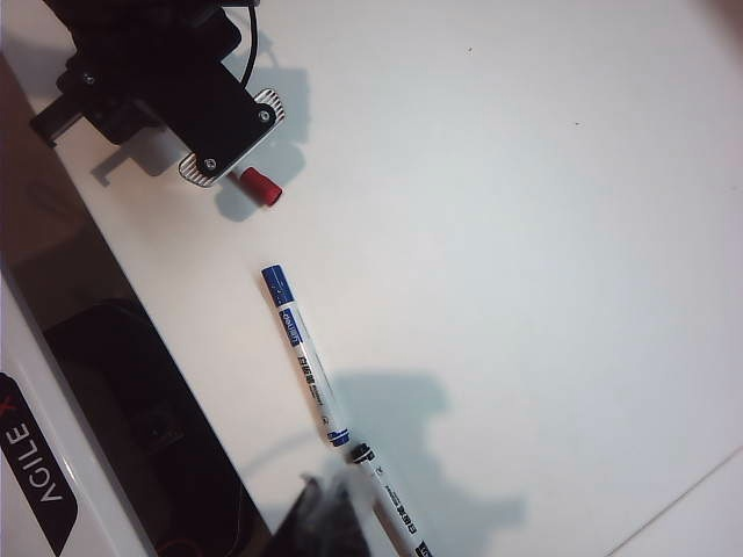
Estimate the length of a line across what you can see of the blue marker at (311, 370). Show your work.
Real span ≈ 14.4 cm
Endpoints: (269, 266), (342, 445)
Apparent span = √((342 − 269)² + (445 − 266)²) = 193 px
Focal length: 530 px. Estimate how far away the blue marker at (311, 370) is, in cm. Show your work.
Distance from the camera = focal length × real span / apparent span = 530 × 14.4 / 193 = 39.5 cm
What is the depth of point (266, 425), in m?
0.394
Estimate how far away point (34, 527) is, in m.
0.362
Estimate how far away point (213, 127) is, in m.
0.317
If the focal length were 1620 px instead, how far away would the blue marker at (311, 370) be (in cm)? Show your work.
Distance from the camera = focal length × real span / apparent span = 1620 × 14.4 / 193 = 120.9 cm
